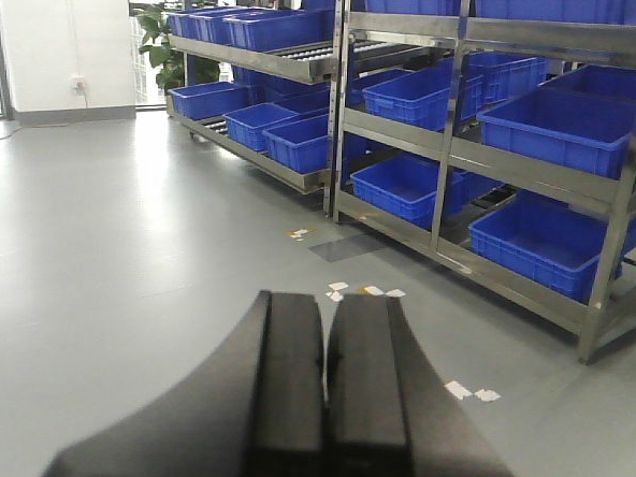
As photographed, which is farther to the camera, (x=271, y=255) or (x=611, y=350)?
(x=271, y=255)

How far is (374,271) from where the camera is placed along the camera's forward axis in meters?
2.077

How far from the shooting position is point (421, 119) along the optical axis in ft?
6.417

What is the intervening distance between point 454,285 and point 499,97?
808mm

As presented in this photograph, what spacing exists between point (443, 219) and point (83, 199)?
5.829 feet

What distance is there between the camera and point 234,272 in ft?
6.641

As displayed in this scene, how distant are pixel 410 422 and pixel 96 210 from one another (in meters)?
2.690

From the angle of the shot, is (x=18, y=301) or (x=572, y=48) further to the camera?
(x=18, y=301)

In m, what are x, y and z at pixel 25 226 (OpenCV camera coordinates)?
(-1.287, -0.055, 2.338)

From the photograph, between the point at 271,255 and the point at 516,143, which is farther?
the point at 271,255

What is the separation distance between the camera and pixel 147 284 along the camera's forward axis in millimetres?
1923

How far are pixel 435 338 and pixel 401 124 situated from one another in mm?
808

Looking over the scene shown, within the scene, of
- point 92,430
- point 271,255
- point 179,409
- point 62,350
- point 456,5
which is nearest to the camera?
point 179,409

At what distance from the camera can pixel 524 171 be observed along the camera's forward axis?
63.33 inches

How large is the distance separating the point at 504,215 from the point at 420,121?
45.4 centimetres

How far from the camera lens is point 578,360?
1.617 meters

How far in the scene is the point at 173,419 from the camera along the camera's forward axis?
73 mm

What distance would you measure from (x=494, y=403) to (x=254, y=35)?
202.4 centimetres

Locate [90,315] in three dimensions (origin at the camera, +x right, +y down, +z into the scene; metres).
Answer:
(-0.735, 0.248, 1.734)

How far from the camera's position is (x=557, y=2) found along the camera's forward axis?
56.92 inches

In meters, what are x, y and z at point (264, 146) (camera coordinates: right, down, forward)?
(-0.279, -0.481, 2.754)

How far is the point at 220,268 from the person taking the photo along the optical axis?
6.748 ft

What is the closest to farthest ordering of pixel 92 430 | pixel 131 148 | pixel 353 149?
pixel 92 430 < pixel 353 149 < pixel 131 148
